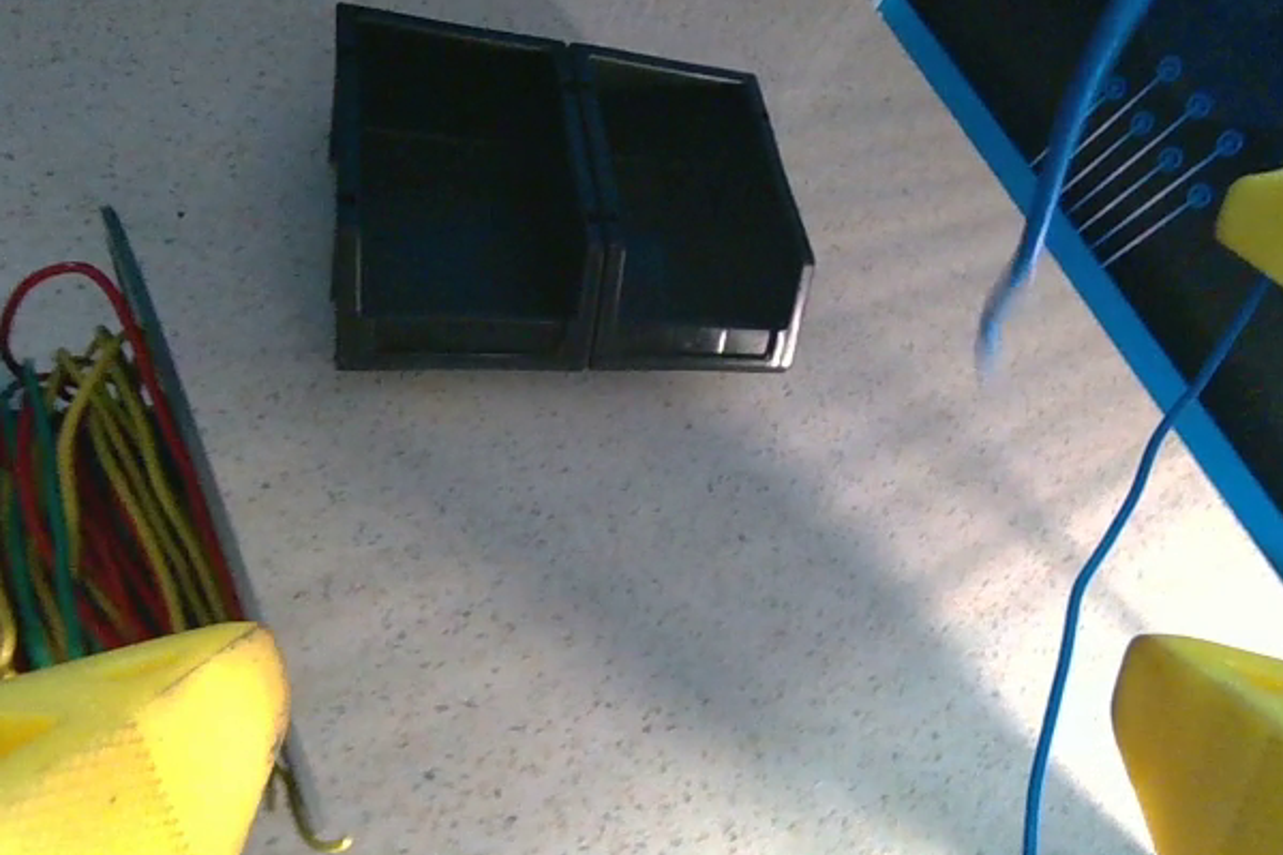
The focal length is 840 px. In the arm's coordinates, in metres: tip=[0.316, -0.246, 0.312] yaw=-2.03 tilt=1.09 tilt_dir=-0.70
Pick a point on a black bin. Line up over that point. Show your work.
Black bin: pixel (468, 256)
Spot straight below the gripper: (393, 828)
Offset right in the image ≈ -0.014 m, ignoring height (the point only appears right of the landing spot because of the viewpoint)
Offset up in the image ≈ 0.279 m
Image right, in the arm's axes = (cos(yaw), sin(yaw)) = (cos(-2.03), sin(-2.03)) = (-0.443, -0.896)
Image up, in the arm's axes = (-sin(yaw), cos(yaw)) = (0.896, -0.443)
Move = offset right × image right + offset up × image up = -0.014 × (-0.443, -0.896) + 0.279 × (0.896, -0.443) = (0.256, -0.111) m
Goal = tip + move = (0.316, -0.246) + (0.256, -0.111) = (0.572, -0.357) m
Distance to move = √(0.256² + (-0.111)²) = 0.279 m
Lined up before moving (within 0.02 m)? 0.279 ≥ 0.02, so no
